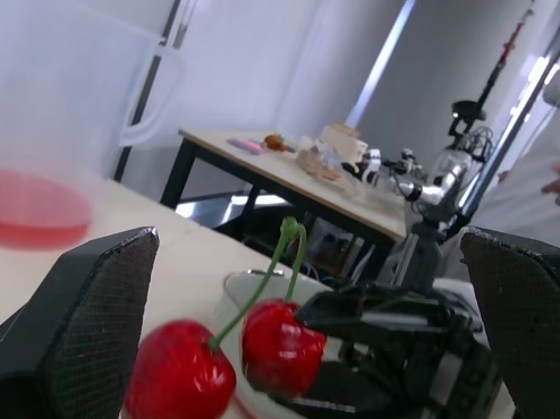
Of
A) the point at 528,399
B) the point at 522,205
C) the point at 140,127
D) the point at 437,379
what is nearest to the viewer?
the point at 528,399

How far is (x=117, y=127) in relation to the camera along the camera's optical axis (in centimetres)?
51.4

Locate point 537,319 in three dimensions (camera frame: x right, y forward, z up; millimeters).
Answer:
(42, 73, -18)

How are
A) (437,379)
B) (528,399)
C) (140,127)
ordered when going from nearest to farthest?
1. (528,399)
2. (437,379)
3. (140,127)

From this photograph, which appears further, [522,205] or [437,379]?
[522,205]

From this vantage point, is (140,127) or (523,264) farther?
(140,127)

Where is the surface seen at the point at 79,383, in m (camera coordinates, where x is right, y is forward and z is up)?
(-0.029, 0.063, -0.025)

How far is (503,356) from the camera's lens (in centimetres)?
8.5

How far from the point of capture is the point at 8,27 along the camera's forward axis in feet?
1.301

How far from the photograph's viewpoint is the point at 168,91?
53.7 cm

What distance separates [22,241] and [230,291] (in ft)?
0.775

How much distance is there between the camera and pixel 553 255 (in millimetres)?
76

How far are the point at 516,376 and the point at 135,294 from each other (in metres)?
0.073

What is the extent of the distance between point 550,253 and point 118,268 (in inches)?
2.95

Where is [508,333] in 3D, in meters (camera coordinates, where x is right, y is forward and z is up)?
(0.042, 0.083, -0.023)

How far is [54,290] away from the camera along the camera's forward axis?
2.59 inches

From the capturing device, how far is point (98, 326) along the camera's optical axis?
0.069m

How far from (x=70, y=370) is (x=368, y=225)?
1234mm

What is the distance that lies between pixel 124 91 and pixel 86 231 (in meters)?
0.181

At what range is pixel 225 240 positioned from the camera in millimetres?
727

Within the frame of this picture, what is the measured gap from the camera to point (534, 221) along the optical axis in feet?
3.161

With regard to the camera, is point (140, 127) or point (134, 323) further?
point (140, 127)
